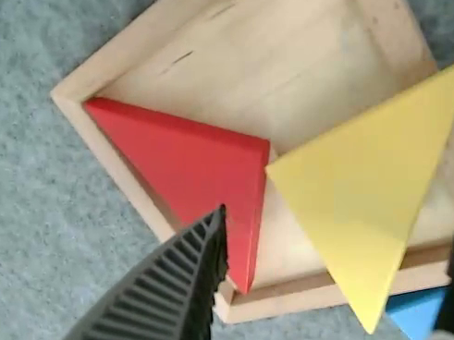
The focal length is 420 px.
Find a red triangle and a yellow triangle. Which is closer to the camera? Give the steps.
Red triangle: at (183, 160), depth ≈ 14.9 cm
Yellow triangle: at (372, 175), depth ≈ 11.6 cm
Depths: 11.6 < 14.9
Closer: yellow triangle
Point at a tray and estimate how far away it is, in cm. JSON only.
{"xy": [257, 26], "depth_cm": 12.5}
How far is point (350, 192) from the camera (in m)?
0.121
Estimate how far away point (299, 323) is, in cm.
18.3
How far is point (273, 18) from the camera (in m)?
0.123
